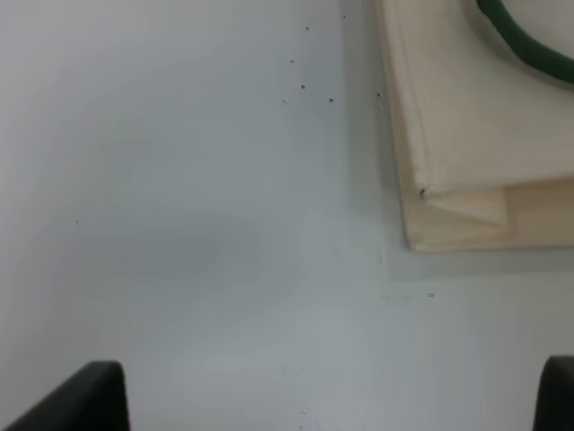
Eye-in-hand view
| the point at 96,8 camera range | 54 centimeters. |
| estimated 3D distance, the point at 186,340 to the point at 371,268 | 11 centimeters. |
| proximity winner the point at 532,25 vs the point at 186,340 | The point at 186,340. |
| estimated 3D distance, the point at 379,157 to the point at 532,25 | 14 centimeters. |
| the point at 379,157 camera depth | 45 centimeters. |
